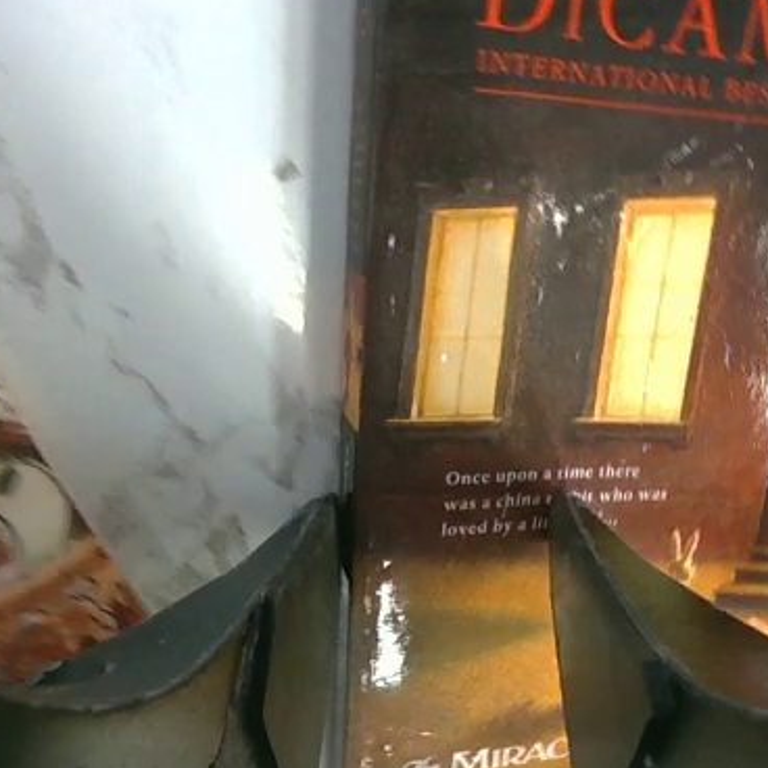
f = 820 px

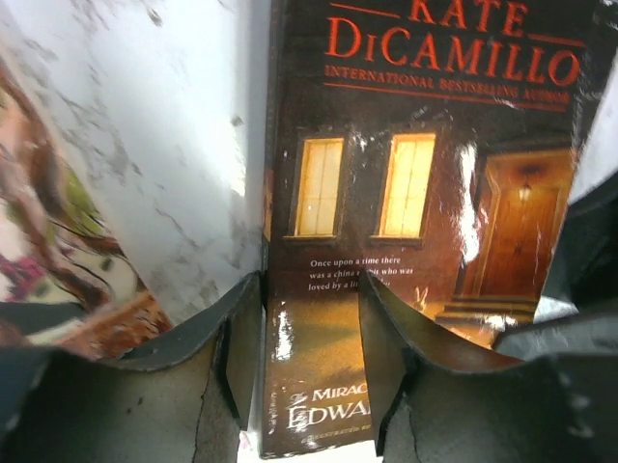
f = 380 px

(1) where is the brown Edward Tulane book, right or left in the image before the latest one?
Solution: right
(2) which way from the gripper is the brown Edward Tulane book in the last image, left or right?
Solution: right
